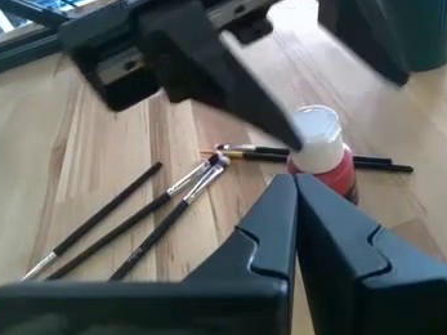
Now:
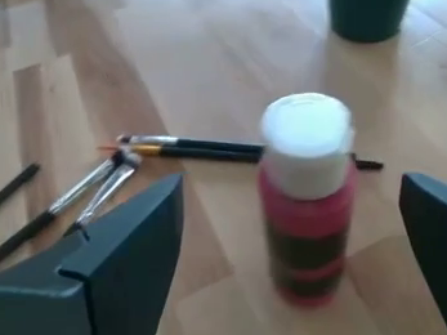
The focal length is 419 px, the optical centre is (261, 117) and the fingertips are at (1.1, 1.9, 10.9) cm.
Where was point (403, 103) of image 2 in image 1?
[441, 121]
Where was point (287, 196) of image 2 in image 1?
[302, 171]
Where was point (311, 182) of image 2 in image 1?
[313, 161]
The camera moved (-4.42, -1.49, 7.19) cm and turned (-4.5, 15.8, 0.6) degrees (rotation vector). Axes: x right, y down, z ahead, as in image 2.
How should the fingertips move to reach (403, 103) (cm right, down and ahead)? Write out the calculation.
Match in image 1: (441, 121)
Lens distortion: small
Without the rotation = (441, 121) rotated by (4.5, -15.8, -0.6) degrees = (316, 88)
Parallax in x = 316 − 403 = -87 px
Pixels from centre = 316 − 261 = 55 px
Depth = (focal length × move right − pixels from centre × move ahead) / parallax = (419 × (-4.42) − 55 × 7.19) / (-87) = (-1851.98 − 395.45) / (-87) = -2247.43 / (-87) = 25.8 cm
Right of the camera = (x − centre x) × depth / focal length = (403 − 261) × 25.8 / 419 = 8.7 cm
Down from the camera = (y − centre y) × depth / focal length = (103 − 117) × 25.8 / 419 = -0.9 cm
Offset = (right, down, depth) − fingertips = (8.7, -0.9, 25.8) − (1.1, 1.9, 10.9) = (7.6, -2.8, 14.9) cm
Between the fingers? no
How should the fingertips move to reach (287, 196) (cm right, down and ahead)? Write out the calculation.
Match in image 1: (302, 171)
Lens distortion: small
Without the rotation = (302, 171) rotated by (4.5, -15.8, -0.6) degrees = (186, 138)
Parallax in x = 186 − 287 = -101 px
Pixels from centre = 186 − 261 = -75 px
Depth = (focal length × move right − pixels from centre × move ahead) / parallax = (419 × (-4.42) − (-75) × 7.19) / (-101) = (-1851.98 − (-539.25)) / (-101) = -1312.73 / (-101) = 13.0 cm
Right of the camera = (x − centre x) × depth / focal length = (287 − 261) × 13.0 / 419 = 0.8 cm
Down from the camera = (y − centre y) × depth / focal length = (196 − 117) × 13.0 / 419 = 2.5 cm
Offset = (right, down, depth) − fingertips = (0.8, 2.5, 13.0) − (1.1, 1.9, 10.9) = (-0.3, 0.6, 2.1) cm
Between the fingers? no
